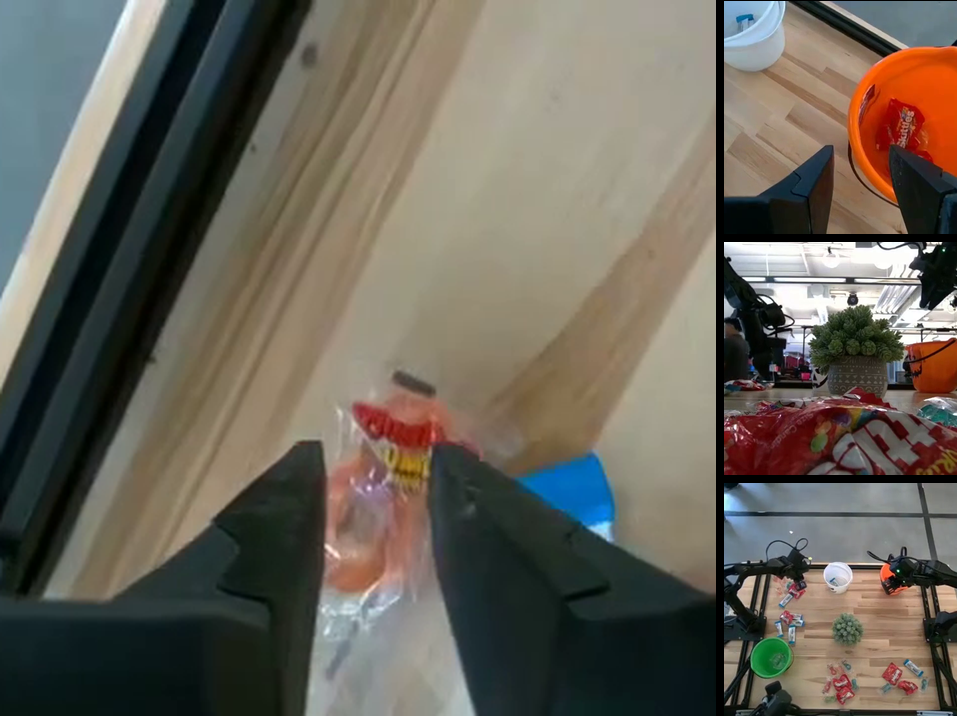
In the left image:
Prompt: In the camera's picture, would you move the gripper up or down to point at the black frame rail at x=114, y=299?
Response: up

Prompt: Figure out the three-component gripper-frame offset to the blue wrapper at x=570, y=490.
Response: 36 mm right / 9 mm down / 10 mm forward

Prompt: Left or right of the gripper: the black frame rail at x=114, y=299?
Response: left

